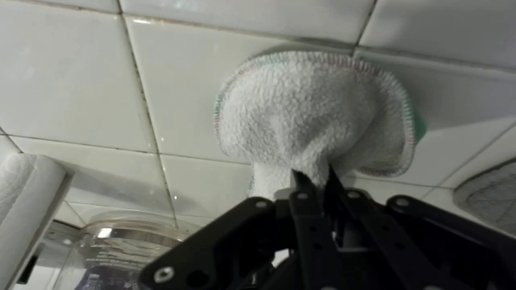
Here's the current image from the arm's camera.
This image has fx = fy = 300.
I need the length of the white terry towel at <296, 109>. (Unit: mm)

103 mm

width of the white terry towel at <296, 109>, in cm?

6.2 cm

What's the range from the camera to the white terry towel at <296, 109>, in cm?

13.8 cm

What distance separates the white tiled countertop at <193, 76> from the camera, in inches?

6.4 in

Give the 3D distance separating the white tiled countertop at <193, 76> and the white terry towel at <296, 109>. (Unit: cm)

6.3 cm

